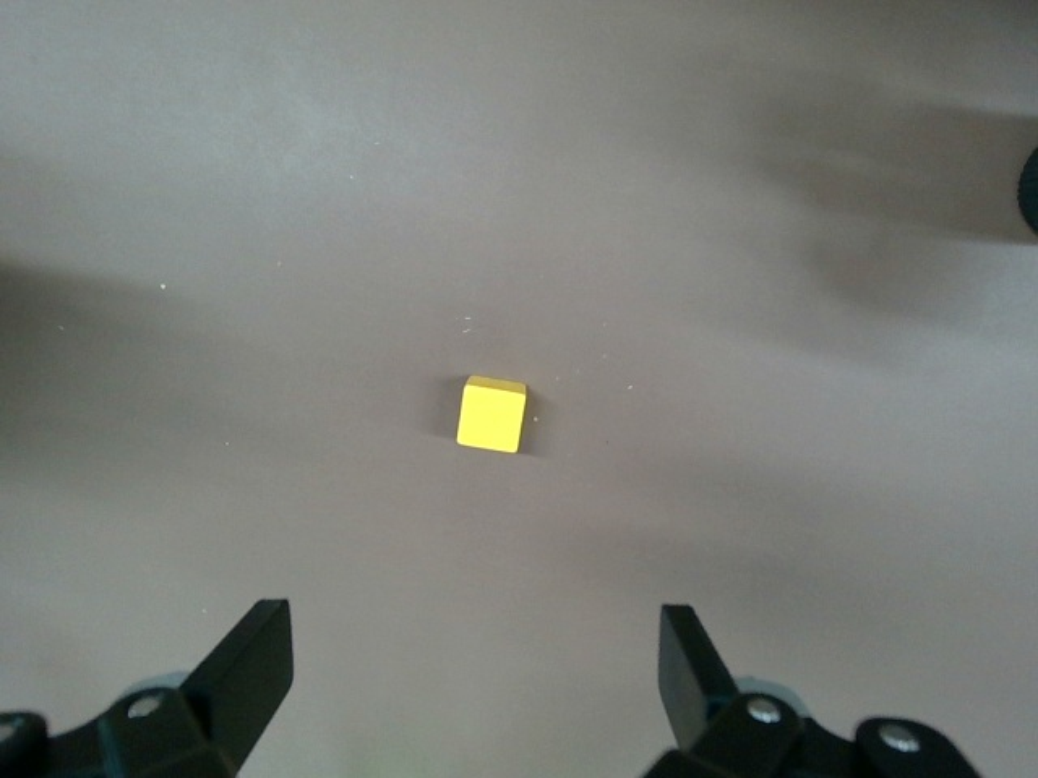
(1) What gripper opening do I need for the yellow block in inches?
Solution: Something like 2 inches.
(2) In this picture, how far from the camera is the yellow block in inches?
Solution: Approximately 20 inches.
